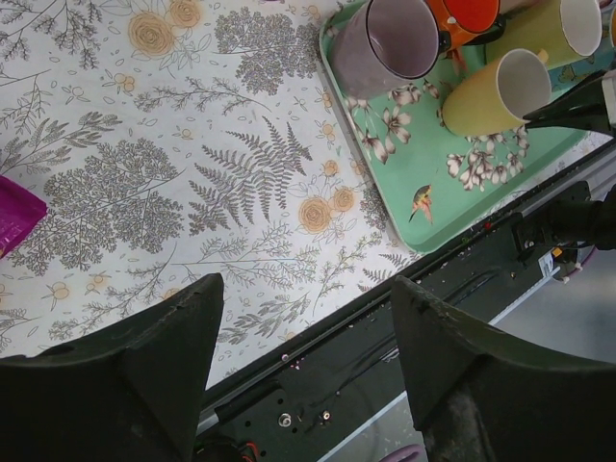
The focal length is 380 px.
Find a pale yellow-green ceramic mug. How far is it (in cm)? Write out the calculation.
Position in the image: (491, 103)
Opposite edges: (482, 68), (520, 125)
Span in pixels = √((520 - 482)² + (125 - 68)²) = 69 px
True span ≈ 7.7 cm
Distance = focal length · true span / span in pixels = 380 · 7.7 / 69 = 42.4 cm
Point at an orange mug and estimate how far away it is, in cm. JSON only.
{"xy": [469, 19], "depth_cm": 39.3}
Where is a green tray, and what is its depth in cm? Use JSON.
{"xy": [441, 175], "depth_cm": 49.8}
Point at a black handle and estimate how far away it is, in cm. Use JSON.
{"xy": [499, 26], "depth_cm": 43.2}
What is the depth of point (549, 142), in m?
0.60
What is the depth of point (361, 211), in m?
0.45
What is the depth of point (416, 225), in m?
0.48
